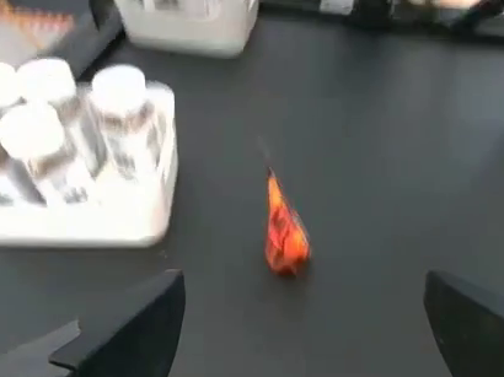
> To back off from the white lid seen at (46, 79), should the gripper head left or right in the camera's view?
right
> Does hugging the left side of the frame give less or more clearance from the white lid than hugging the right side?
less
> To move the white-lidded jar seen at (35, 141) farther from the middle of the picture, which way would it have to go, left or right?
left
> If the photo were read like a map with north at the top, which of the white-lidded jar or the white lid would be further north?
the white lid
